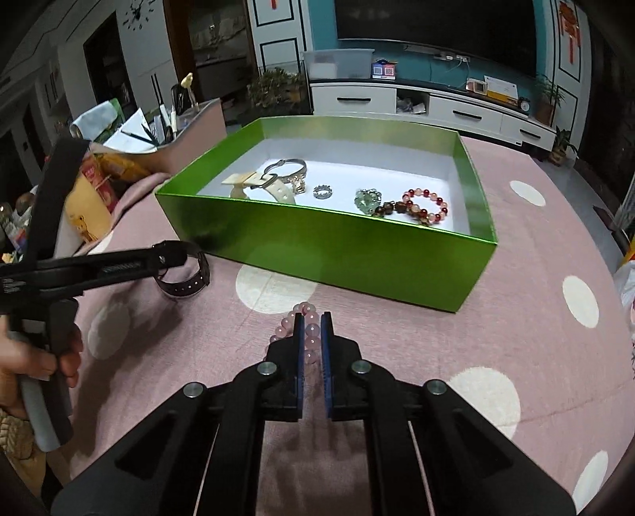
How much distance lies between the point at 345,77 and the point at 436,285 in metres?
1.752

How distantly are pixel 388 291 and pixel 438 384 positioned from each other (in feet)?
0.364

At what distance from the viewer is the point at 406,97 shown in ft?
4.548

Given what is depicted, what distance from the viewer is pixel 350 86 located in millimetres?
1359

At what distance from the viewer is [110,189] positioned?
0.336 metres

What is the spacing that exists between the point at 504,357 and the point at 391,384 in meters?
0.138

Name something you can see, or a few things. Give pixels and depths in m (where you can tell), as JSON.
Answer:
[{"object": "pink bead bracelet", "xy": [310, 332]}, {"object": "black watch", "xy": [185, 284], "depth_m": 0.187}, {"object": "green box", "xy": [337, 246], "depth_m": 0.154}, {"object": "ring", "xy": [322, 193]}]

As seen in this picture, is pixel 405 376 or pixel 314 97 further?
pixel 314 97

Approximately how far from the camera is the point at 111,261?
0.108 metres

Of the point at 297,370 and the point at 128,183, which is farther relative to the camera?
the point at 128,183

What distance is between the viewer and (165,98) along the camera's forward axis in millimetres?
1866

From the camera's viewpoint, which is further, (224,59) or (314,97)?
(224,59)

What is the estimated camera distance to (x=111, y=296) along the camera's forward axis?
0.205 m

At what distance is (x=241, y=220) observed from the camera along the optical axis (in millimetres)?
169

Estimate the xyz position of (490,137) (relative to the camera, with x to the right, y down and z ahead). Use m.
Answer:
(1.327, -0.906, 1.309)

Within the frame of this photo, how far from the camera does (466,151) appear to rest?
189 millimetres

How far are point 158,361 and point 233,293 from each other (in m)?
0.090

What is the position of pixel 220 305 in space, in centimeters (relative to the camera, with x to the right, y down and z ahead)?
(-7.8, 4.0, 19.0)
